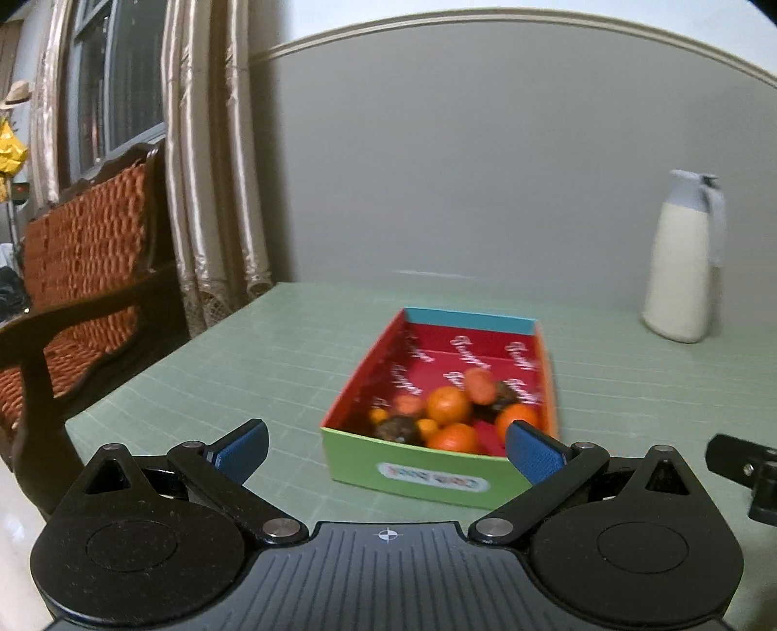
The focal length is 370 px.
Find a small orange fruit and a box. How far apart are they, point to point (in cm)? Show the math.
Small orange fruit: at (449, 406), depth: about 31.0 cm
Box: at (427, 349), depth: about 45.8 cm
Difference across the image: about 4.5 cm
Depth difference = 45.8 - 31.0 = 14.8 cm
Distance = sqrt(difference across the image^2 + depth difference^2) = sqrt(4.5^2 + 14.8^2) = 15.5 cm
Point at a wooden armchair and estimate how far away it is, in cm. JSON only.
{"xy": [106, 314], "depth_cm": 58.7}
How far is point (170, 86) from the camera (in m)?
0.53
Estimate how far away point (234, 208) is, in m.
0.71
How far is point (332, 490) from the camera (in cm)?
26.5
